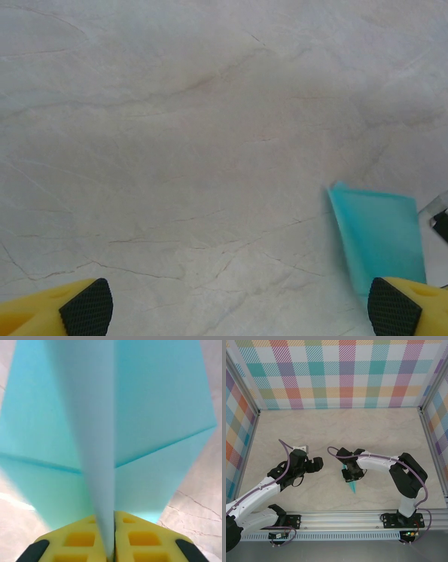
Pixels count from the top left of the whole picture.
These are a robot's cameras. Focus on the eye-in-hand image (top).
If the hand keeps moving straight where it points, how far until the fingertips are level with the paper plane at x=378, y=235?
Still 6.0 in.
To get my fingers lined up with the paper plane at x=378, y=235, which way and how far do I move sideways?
About 5.2 in to the right, I think.
